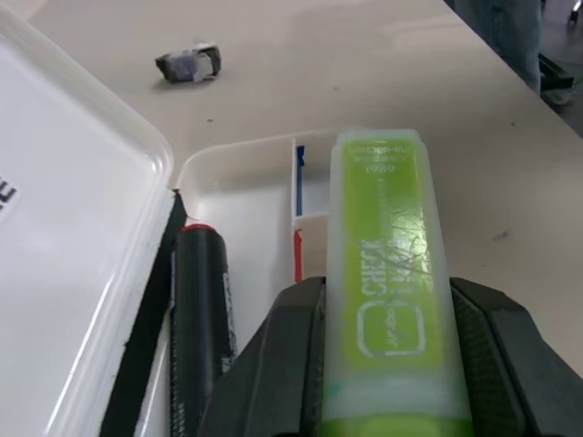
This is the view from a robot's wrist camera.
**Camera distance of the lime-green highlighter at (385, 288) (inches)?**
3.8 in.

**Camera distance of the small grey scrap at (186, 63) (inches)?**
11.5 in.

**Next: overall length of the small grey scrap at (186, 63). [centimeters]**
3.8 cm.

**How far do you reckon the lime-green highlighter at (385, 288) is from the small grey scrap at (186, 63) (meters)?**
0.260 m.

